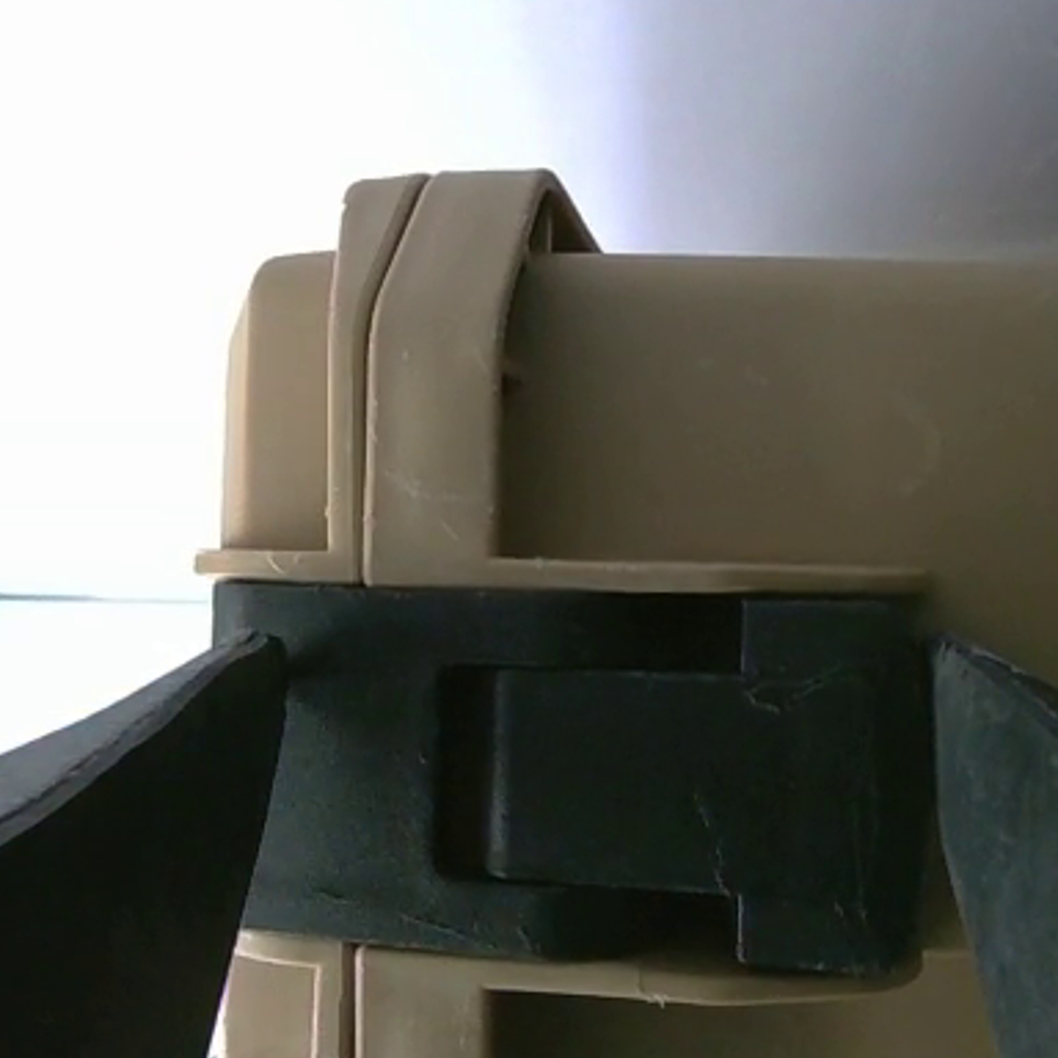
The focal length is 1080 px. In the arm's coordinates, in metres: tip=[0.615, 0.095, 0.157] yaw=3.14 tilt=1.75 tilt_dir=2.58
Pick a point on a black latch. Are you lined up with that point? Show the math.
Black latch: at (629, 800)
Going straight down, the gripper lands at: (640, 665)
Gap right in the image ≈ -0.010 m
Gap up in the image ≈ 0.015 m, after correcting for the viewing angle (in raw pixels, the point is below the landing spot)
Image right, in the arm's axes = (cos(yaw), sin(yaw)) = (cos(3.14), sin(3.14)) = (-1.000, 0.002)
Image up, in the arm's axes = (-sin(yaw), cos(yaw)) = (-0.002, -1.000)
Move = gap right × image right + gap up × image up = -0.010 × (-1.000, 0.002) + 0.015 × (-0.002, -1.000) = (0.010, -0.015) m
New position = tip + move = (0.615, 0.095) + (0.010, -0.015) = (0.625, 0.080) m
Length of the move = √(0.010² + (-0.015)²) = 0.018 m
Lined up (within 0.02 m)? 0.018 < 0.02, so yes
